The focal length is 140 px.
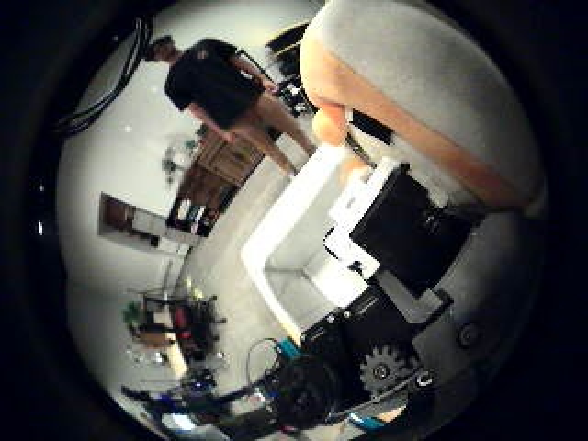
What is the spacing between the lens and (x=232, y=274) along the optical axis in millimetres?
1655

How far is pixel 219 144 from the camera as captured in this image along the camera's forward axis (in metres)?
1.64

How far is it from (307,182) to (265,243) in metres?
0.24

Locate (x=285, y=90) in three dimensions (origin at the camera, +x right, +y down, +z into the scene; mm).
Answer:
(-118, -1997, 1711)

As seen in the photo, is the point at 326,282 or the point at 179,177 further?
the point at 179,177

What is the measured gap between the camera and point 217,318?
5.085ft

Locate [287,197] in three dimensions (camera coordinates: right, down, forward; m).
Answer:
(-0.019, -0.067, 0.471)

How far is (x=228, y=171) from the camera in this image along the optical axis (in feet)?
6.35

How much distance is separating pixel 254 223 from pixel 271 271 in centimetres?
154.4

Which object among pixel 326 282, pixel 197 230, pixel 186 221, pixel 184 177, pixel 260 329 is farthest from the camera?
pixel 197 230

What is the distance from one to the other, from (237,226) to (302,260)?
5.873 ft

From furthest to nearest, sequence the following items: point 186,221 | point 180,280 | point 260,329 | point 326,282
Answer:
point 180,280 > point 186,221 > point 260,329 > point 326,282

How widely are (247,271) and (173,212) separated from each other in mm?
1557

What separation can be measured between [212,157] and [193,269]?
2184 millimetres

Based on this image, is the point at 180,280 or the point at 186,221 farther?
the point at 180,280

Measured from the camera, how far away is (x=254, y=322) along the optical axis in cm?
125.0

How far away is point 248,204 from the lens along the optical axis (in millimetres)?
1939

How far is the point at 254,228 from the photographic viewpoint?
1699 mm

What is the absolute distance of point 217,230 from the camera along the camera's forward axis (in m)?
2.22

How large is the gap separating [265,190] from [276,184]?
19.0cm

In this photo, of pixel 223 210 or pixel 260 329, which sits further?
pixel 223 210

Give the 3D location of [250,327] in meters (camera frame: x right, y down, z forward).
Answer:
(-0.470, 1.232, 1.247)

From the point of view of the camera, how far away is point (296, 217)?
236 millimetres
